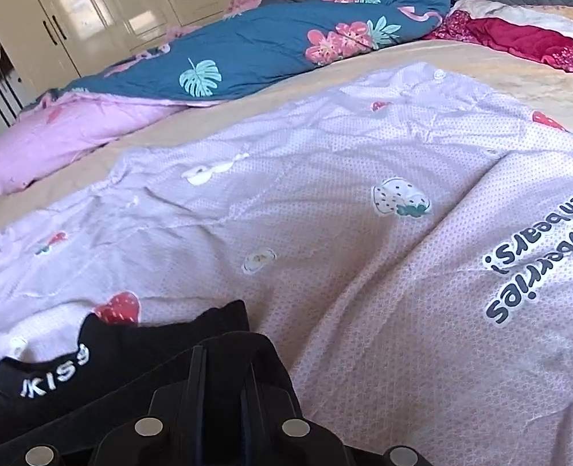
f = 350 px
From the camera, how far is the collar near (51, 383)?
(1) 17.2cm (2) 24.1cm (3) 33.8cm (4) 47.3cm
(2) 24.1cm

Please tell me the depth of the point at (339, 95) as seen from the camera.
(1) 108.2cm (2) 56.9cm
(2) 56.9cm

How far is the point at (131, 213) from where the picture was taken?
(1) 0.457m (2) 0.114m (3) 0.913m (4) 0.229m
(1) 0.457m

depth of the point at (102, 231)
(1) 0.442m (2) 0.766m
(1) 0.442m

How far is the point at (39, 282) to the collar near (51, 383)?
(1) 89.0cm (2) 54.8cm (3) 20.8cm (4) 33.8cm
(3) 20.8cm

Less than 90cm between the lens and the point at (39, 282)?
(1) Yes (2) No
(1) Yes

